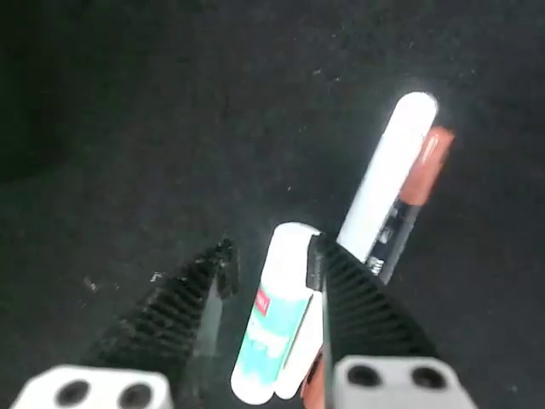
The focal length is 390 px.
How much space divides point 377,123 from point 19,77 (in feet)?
0.381

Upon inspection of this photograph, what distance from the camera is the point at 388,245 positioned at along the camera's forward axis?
13.9 centimetres

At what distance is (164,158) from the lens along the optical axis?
13.4cm

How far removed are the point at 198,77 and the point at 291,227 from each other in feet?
0.184

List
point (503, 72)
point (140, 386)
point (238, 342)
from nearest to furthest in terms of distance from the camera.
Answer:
point (140, 386) → point (503, 72) → point (238, 342)

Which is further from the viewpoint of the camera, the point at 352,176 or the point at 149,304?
the point at 352,176

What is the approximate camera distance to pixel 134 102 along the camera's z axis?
12.6 cm

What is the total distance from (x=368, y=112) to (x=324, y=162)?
0.85 inches

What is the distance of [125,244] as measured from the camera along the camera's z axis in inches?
5.93

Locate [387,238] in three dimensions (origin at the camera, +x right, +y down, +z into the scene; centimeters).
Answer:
(4.3, 1.4, 13.8)

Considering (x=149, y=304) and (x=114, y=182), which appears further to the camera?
(x=114, y=182)

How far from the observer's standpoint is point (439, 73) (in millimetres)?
119

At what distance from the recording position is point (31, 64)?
0.400ft

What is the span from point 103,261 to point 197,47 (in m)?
0.091

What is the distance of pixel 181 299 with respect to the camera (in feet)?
0.330

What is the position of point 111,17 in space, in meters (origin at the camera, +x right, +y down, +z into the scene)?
(-0.046, -0.054, 0.115)

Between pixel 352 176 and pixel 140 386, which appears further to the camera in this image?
pixel 352 176

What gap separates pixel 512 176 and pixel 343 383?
0.332 feet

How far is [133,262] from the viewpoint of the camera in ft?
0.507

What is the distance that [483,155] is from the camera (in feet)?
0.427

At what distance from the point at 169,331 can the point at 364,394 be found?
0.148 feet

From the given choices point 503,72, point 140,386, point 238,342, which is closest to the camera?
point 140,386

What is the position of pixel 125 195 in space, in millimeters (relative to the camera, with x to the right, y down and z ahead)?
(-52, -1, 141)
